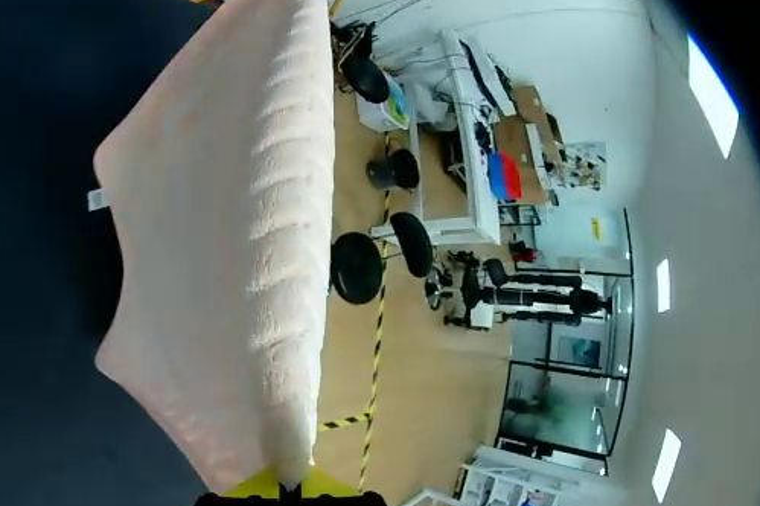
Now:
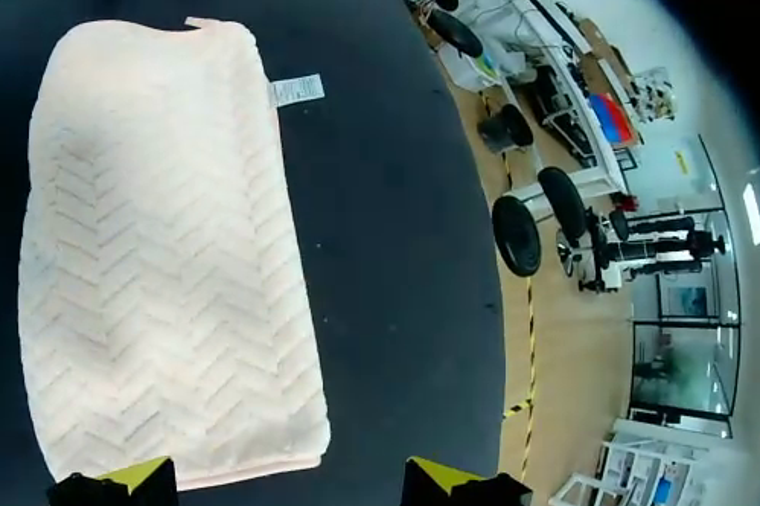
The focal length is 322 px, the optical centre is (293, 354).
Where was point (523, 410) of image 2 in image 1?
[360, 422]
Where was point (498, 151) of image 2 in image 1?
[382, 188]
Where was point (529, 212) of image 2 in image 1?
[376, 247]
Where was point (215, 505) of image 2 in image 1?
[28, 414]
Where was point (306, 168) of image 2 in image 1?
[94, 238]
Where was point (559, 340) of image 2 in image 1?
[411, 365]
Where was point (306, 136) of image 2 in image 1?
[100, 217]
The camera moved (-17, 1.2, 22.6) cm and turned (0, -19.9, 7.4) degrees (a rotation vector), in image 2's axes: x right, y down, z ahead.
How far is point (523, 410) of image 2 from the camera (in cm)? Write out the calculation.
Same point in image 1: (360, 422)
Lens distortion: too large to triangulate
Depth ≈ 138.2 cm
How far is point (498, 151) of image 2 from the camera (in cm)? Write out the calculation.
Same point in image 1: (382, 188)
Lens distortion: too large to triangulate
Depth ≈ 121.4 cm
